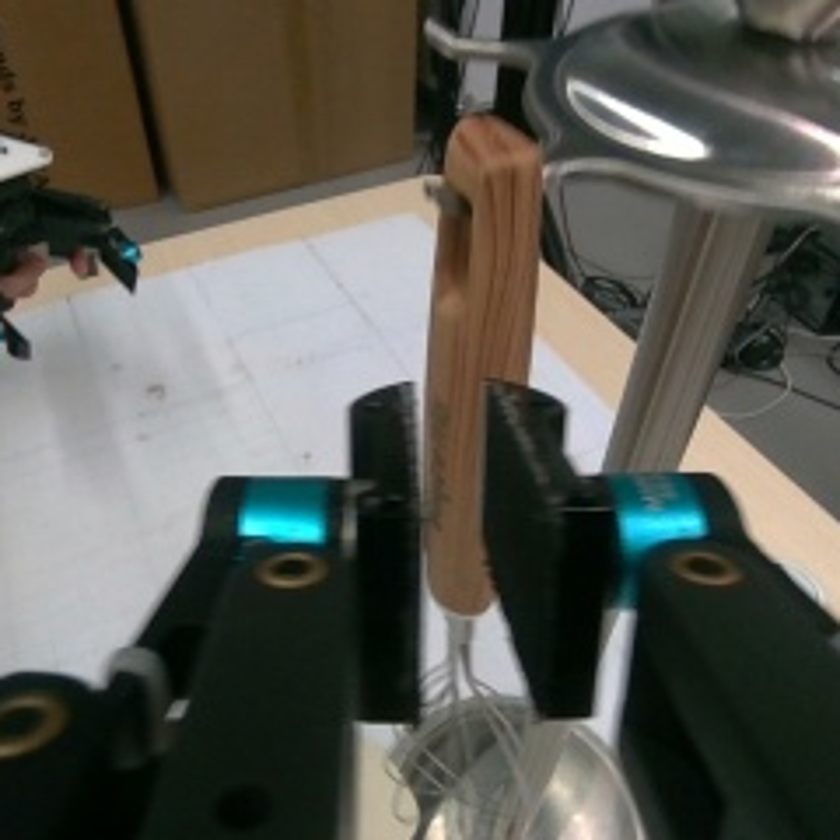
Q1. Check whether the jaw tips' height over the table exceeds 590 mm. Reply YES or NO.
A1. NO

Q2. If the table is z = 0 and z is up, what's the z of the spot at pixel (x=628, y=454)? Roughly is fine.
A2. Its height is 306 mm.

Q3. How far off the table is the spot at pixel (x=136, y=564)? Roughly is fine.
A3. It's 0 mm up.

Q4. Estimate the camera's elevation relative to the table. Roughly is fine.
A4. It's 448 mm up.

